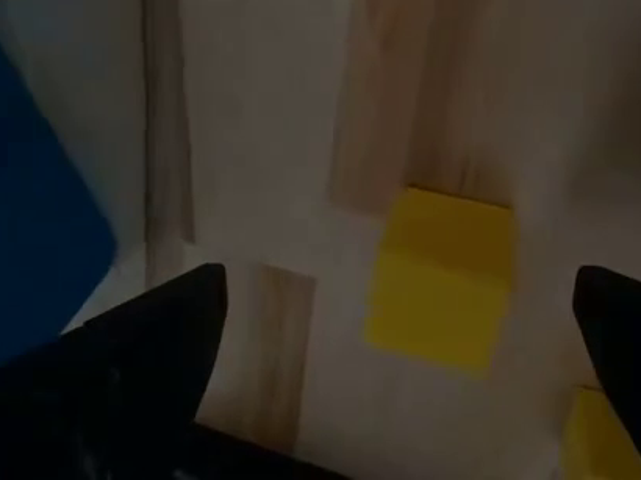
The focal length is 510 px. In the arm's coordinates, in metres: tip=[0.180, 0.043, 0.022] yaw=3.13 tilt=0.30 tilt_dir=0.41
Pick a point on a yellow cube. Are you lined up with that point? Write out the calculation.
Yellow cube: at (444, 277)
Spot straight below the gripper: (409, 286)
Error right in the image ≈ 0.007 m
Error up in the image ≈ 0.003 m
Image right, in the arm's axes = (cos(yaw), sin(yaw)) = (cos(3.13), sin(3.13)) = (-1.000, 0.012)
Image up, in the arm's axes = (-sin(yaw), cos(yaw)) = (-0.012, -1.000)
Move = error right * image right + error up * image up = 0.007 * (-1.000, 0.012) + 0.003 * (-0.012, -1.000) = (-0.007, -0.003) m
Goal = tip + move = (0.180, 0.043) + (-0.007, -0.003) = (0.173, 0.040) m
Distance to move = sqrt((-0.007)^2 + (-0.003)^2) = 0.008 m
Lined up (within 0.02 m)? 0.008 < 0.02, so yes
